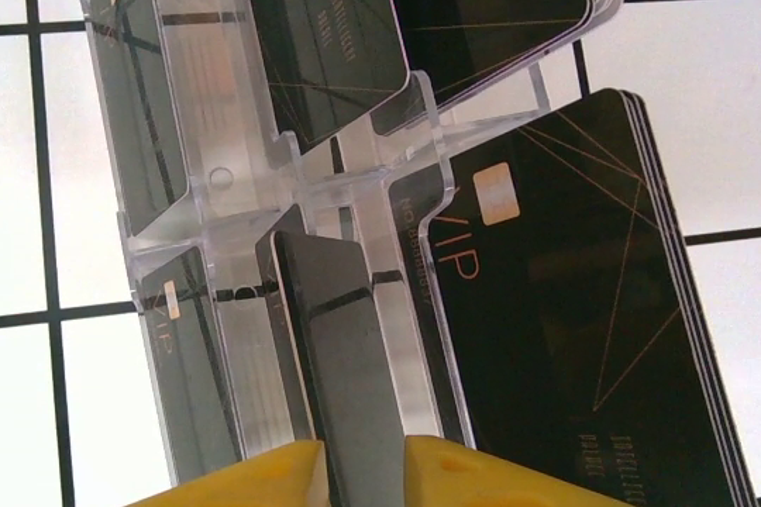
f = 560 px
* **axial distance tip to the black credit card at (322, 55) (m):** 0.071
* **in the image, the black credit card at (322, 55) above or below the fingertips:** above
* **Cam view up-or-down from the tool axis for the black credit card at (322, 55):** up
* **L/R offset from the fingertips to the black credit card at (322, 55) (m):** 0.009 to the left
